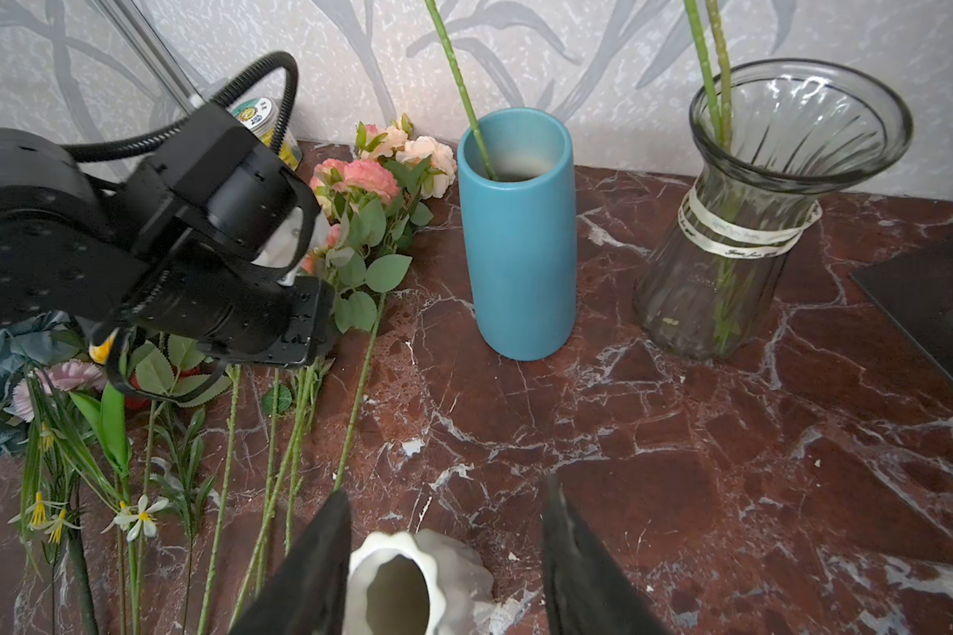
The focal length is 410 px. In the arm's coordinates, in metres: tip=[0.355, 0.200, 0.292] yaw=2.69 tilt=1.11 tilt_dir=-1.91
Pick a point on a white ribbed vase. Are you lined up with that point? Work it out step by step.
White ribbed vase: at (409, 582)
Going straight down, the gripper lands at: (524, 570)
Offset right in the picture ≈ -0.044 m
Offset up in the picture ≈ -0.010 m
Picture right, in the arm's axes = (cos(yaw), sin(yaw)) = (cos(2.69), sin(2.69)) = (-0.900, 0.436)
Picture up, in the arm's axes = (-sin(yaw), cos(yaw)) = (-0.436, -0.900)
Move = offset right × picture right + offset up × picture up = -0.044 × (-0.900, 0.436) + (-0.010) × (-0.436, -0.900) = (0.044, -0.010) m
Target = tip + move = (0.355, 0.200) + (0.044, -0.010) = (0.399, 0.190) m
Distance to move = √(0.044² + (-0.010)²) = 0.045 m
Lined up (within 0.02 m)? 0.045 ≥ 0.02, so no
